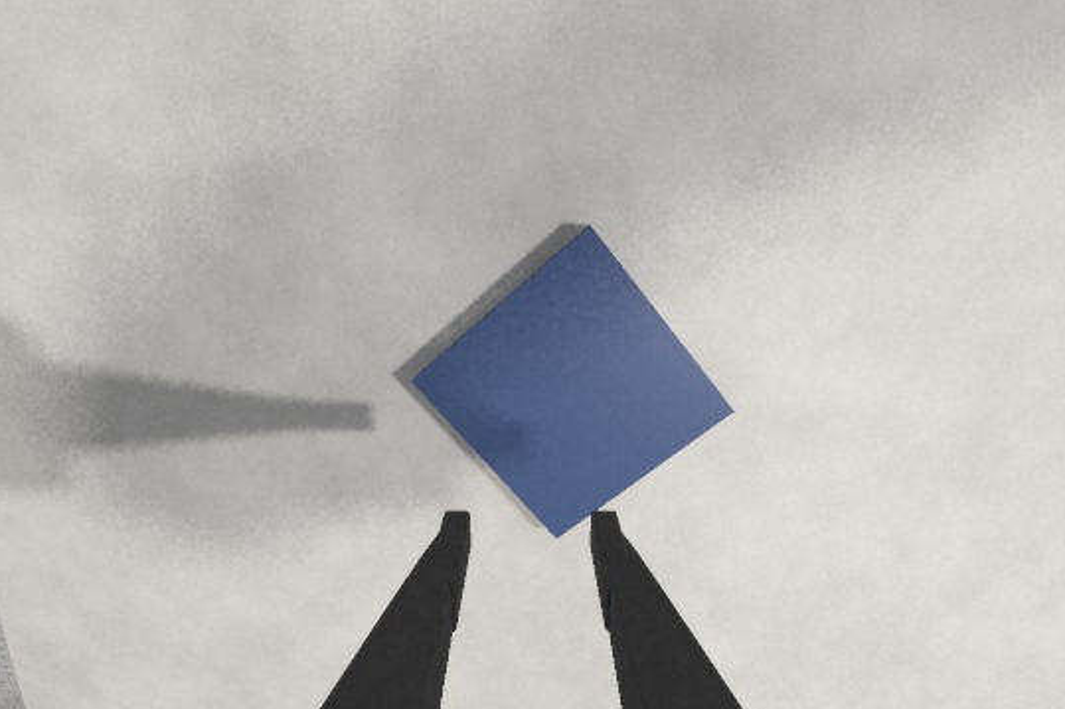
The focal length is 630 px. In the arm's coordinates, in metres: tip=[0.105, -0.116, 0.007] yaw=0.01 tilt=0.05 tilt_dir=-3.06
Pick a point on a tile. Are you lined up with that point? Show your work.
Tile: pixel (573, 386)
Going straight down, the gripper lands at: (540, 429)
Offset right in the image ~ 0.011 m
Offset up in the image ~ 0.016 m
Image right, in the arm's axes = (cos(yaw), sin(yaw)) = (cos(0.01), sin(0.01)) = (1.000, 0.010)
Image up, in the arm's axes = (-sin(yaw), cos(yaw)) = (-0.010, 1.000)
Move = offset right * image right + offset up * image up = 0.011 * (1.000, 0.010) + 0.016 * (-0.010, 1.000) = (0.011, 0.016) m
Target = tip + move = (0.105, -0.116) + (0.011, 0.016) = (0.116, -0.100) m
Distance to move = sqrt(0.011**2 + 0.016**2) = 0.019 m
Lined up (within 0.02 m)? 0.019 < 0.02, so yes
